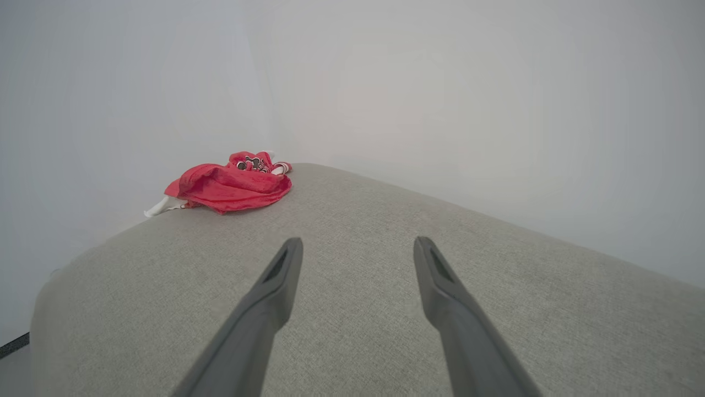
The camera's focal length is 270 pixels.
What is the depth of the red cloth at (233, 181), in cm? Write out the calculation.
Real size ~ 18.1 cm
Opposite edges: (167, 195), (275, 174)
Size in the image = sqrt((275 - 167)**2 + (195 - 174)**2) = 110 px
Distance = focal length * real size / size in the image = 270 * 18.1 / 110 = 44.4 cm
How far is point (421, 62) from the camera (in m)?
0.524
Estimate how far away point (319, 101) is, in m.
0.753
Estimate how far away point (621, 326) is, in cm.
22.8
